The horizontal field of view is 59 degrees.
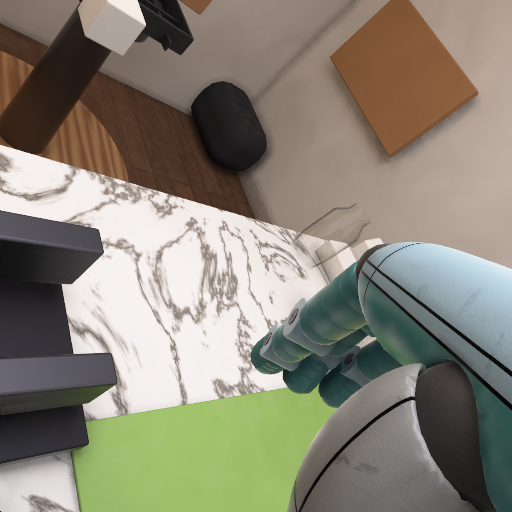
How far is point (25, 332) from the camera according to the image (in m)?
0.498

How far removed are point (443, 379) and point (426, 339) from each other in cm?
1.2

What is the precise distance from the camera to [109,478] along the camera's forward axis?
19.73 inches

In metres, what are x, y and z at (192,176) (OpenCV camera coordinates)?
(-0.343, -0.429, 2.443)

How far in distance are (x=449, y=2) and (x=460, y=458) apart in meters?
2.557

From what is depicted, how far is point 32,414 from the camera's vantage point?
458 millimetres

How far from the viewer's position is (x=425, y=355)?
3.68 inches

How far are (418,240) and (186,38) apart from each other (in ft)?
4.458

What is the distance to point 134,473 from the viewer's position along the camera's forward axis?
52.5 centimetres

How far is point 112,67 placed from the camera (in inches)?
91.79

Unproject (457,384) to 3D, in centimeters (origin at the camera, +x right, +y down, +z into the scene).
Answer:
(3.6, 2.3, 8.1)

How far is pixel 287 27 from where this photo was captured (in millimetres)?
2480

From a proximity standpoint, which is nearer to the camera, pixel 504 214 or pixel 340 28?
pixel 504 214

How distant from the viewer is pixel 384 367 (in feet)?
0.685

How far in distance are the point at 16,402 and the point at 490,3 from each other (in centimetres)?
240.2

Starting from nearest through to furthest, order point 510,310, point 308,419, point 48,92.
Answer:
point 510,310 → point 308,419 → point 48,92

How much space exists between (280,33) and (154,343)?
7.561 feet

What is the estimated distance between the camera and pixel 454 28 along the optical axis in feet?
6.910

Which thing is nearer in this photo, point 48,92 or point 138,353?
point 138,353

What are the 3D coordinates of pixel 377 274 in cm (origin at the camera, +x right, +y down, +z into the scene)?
(3.3, 0.5, 12.5)

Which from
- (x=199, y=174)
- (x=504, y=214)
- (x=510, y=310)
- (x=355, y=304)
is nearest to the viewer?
(x=510, y=310)

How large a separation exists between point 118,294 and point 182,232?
8.81 inches

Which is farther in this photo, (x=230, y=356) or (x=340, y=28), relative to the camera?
(x=340, y=28)
